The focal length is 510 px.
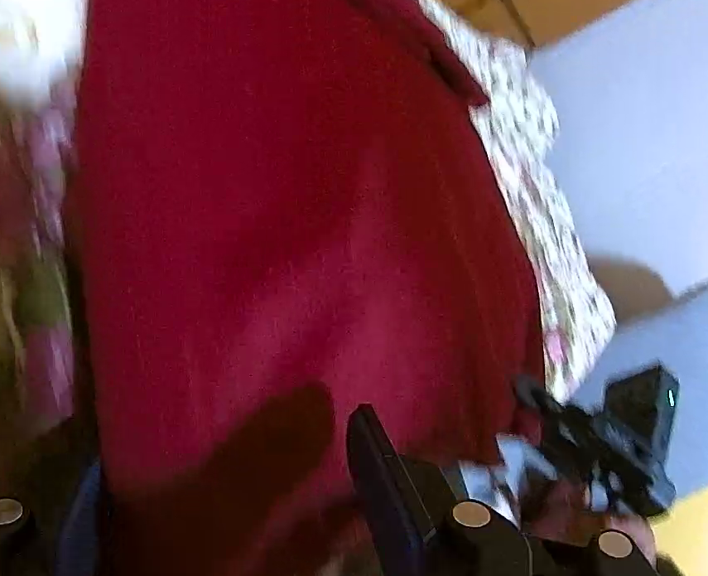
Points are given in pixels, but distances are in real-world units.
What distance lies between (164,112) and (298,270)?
6.2cm

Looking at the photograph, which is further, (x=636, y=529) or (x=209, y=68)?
(x=636, y=529)

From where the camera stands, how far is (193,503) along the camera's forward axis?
0.329 feet

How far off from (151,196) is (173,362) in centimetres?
4.3

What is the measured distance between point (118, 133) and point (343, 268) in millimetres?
91

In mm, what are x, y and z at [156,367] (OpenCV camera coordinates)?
(-41, 17, 101)

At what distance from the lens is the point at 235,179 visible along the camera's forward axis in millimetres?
149

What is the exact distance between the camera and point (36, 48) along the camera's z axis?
0.344ft

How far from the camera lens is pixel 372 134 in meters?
0.248

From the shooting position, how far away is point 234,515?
0.356 feet

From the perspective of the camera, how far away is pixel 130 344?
9.9 cm

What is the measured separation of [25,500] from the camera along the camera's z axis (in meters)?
0.066

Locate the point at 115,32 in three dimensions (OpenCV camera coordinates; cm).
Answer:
(-6.8, -7.9, 12.9)

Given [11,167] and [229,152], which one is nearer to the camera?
[11,167]

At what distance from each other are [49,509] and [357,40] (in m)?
0.294

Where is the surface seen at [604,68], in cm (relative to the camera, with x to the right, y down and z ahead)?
(68.4, -55.3, 113.6)

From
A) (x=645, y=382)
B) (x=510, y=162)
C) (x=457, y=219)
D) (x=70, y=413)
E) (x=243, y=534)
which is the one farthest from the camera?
(x=510, y=162)

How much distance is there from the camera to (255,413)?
0.122 m

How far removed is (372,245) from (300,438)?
0.095 meters

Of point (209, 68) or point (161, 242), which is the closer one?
point (161, 242)

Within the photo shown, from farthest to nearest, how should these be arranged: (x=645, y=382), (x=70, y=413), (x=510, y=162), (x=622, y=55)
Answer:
(x=622, y=55) > (x=510, y=162) > (x=645, y=382) > (x=70, y=413)

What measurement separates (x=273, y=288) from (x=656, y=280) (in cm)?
125.9

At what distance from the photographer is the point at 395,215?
238 millimetres
